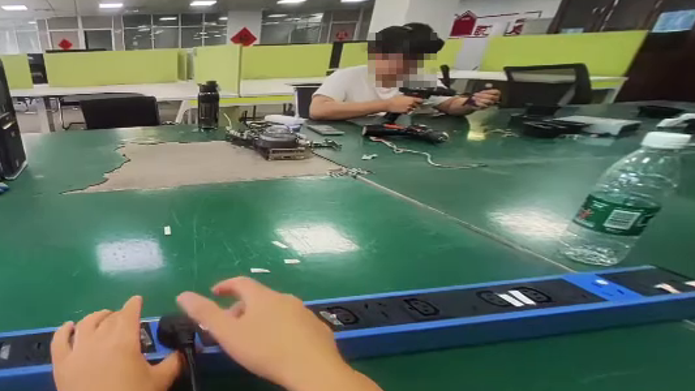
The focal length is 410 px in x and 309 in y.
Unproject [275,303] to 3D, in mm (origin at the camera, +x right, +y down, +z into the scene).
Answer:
(-48, 106, 318)

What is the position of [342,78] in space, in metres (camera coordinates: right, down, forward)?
(-0.024, -0.703, 2.067)

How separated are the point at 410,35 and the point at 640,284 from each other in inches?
67.32

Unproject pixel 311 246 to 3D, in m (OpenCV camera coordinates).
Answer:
(-0.051, 0.104, 0.682)

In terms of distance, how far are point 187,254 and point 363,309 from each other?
0.851 ft

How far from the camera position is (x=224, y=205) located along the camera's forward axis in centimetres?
78.8

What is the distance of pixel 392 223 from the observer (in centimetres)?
82.7

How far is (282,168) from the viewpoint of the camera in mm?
1087

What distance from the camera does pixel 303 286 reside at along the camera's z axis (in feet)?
1.90

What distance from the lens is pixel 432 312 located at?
1.651 feet

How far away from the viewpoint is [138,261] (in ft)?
1.77

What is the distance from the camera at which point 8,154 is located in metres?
0.77

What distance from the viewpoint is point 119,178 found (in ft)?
2.84

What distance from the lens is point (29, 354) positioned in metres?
0.29
